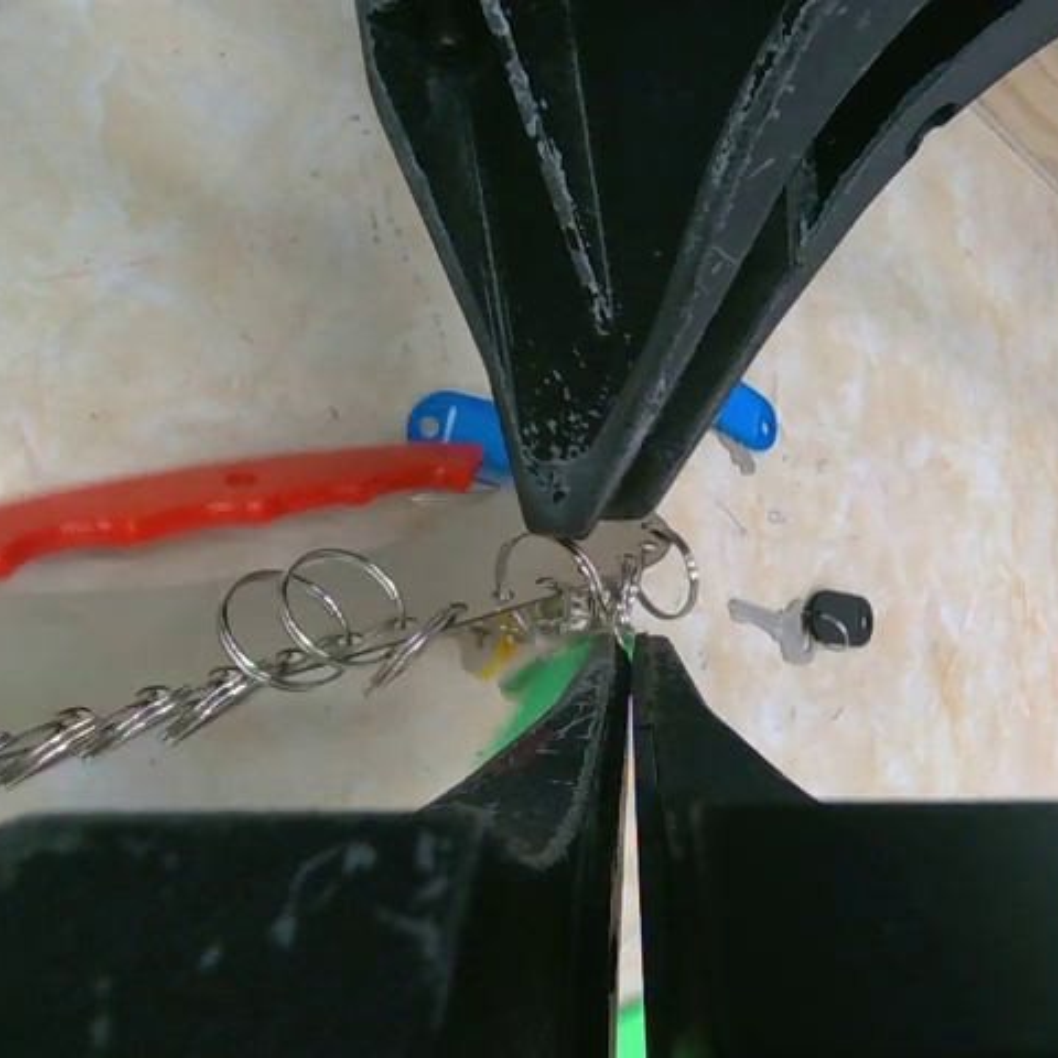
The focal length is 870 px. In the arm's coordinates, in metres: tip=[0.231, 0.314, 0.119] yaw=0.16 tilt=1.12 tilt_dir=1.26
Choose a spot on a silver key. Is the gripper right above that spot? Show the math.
Silver key: pixel (783, 627)
Spot straight below the gripper: (359, 628)
Gap right in the image ≈ 0.175 m
Gap up in the image ≈ -0.004 m
Image right, in the arm's axes = (cos(yaw), sin(yaw)) = (cos(0.16), sin(0.16)) = (0.987, 0.159)
Image up, in the arm's axes = (-sin(yaw), cos(yaw)) = (-0.159, 0.987)
Move = gap right * image right + gap up * image up = 0.175 * (0.987, 0.159) + (-0.004) * (-0.159, 0.987) = (0.173, 0.024) m
Target = tip + move = (0.231, 0.314) + (0.173, 0.024) = (0.404, 0.338) m
Distance to move = sqrt(0.173^2 + 0.024^2) = 0.175 m
Lined up (within 0.02 m)? 0.175 >= 0.02, so no
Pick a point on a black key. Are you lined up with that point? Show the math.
Black key: pixel (838, 616)
Spot straight below the gripper: (359, 628)
Gap right in the image ≈ 0.204 m
Gap up in the image ≈ 0.000 m
Image right, in the arm's axes = (cos(yaw), sin(yaw)) = (cos(0.16), sin(0.16)) = (0.987, 0.159)
Image up, in the arm's axes = (-sin(yaw), cos(yaw)) = (-0.159, 0.987)
Move = gap right * image right + gap up * image up = 0.204 * (0.987, 0.159) + 0.000 * (-0.159, 0.987) = (0.201, 0.032) m
Target = tip + move = (0.231, 0.314) + (0.201, 0.032) = (0.432, 0.346) m
Distance to move = sqrt(0.201^2 + 0.032^2) = 0.204 m
Lined up (within 0.02 m)? 0.204 >= 0.02, so no
